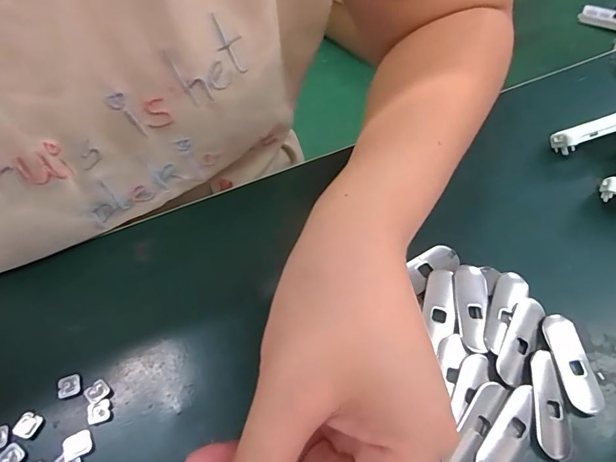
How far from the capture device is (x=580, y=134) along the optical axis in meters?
0.26

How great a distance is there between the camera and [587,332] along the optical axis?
0.713ft

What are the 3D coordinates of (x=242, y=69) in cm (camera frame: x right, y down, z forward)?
(-3.3, -8.2, 22.5)

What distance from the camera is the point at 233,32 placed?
8.37 inches

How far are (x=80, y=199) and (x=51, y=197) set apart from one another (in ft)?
0.04

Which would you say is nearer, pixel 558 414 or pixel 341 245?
pixel 341 245

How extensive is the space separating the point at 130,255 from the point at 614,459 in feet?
0.90

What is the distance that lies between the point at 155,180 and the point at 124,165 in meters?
0.02

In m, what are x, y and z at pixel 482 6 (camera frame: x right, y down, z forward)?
(0.107, -0.136, 0.257)

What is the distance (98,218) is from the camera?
10.05 inches

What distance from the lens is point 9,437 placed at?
0.21m

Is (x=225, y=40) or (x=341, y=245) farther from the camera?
(x=225, y=40)

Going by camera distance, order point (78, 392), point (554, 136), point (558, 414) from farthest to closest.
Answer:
point (554, 136) → point (78, 392) → point (558, 414)

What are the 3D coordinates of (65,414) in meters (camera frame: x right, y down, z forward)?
(-0.117, 0.090, 0.213)

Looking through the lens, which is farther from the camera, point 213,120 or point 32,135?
point 213,120

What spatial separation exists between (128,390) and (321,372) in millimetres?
143

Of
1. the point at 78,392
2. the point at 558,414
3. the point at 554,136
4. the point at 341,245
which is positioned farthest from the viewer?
the point at 554,136

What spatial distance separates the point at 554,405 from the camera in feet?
0.64

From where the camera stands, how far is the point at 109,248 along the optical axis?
25.7 centimetres

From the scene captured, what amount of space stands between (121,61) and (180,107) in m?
0.03

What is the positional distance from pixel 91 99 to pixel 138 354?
12.9 cm

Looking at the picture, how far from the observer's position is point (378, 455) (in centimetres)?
11.8

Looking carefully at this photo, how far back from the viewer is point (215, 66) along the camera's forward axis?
8.53 inches
